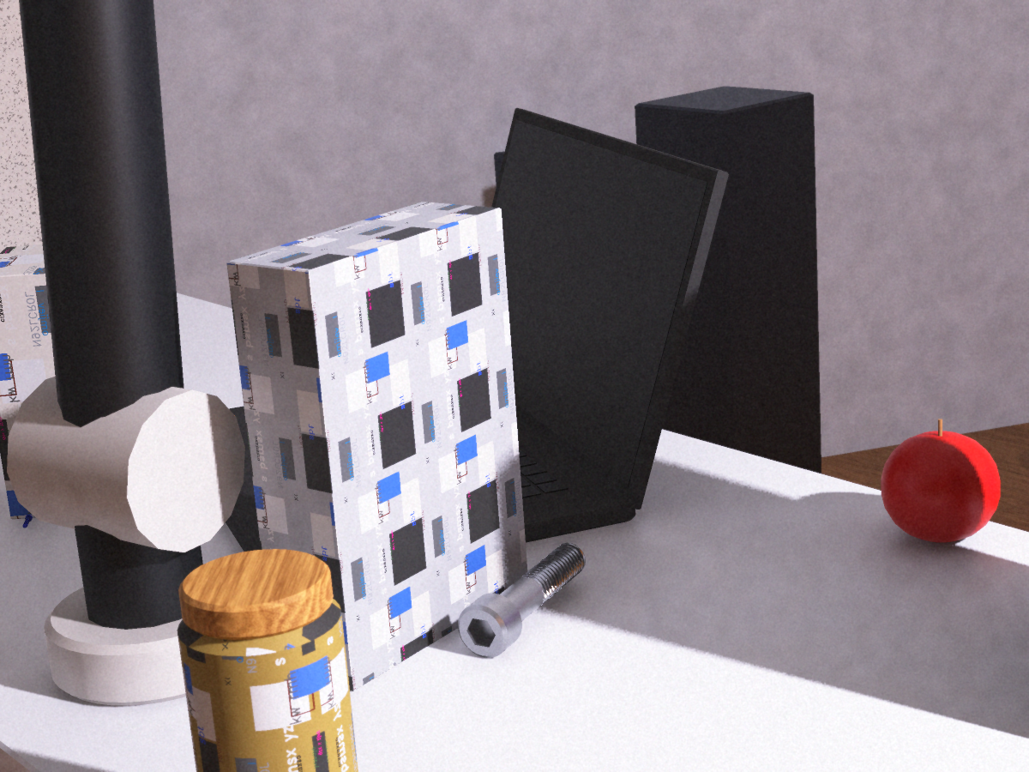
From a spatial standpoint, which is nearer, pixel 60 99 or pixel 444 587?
pixel 60 99

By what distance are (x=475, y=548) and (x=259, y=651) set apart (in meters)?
0.300

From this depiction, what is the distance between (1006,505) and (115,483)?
9.172 feet

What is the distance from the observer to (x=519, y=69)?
337.2 centimetres

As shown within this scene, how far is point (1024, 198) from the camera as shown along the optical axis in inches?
147.44

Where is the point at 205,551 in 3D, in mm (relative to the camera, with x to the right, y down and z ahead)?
(-198, 106, 1142)

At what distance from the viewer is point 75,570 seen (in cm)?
112.7

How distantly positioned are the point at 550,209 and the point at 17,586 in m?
0.473

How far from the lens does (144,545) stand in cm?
92.2

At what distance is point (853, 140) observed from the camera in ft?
11.816

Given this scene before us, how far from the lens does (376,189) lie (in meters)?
3.358

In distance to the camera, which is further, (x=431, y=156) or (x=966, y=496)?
(x=431, y=156)

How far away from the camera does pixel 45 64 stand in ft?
2.876

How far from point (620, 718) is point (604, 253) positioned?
425mm

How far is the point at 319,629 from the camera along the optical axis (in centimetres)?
73.3

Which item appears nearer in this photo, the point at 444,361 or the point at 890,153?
the point at 444,361

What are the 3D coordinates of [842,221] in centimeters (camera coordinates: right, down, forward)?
(67.0, -33.5, 364.3)
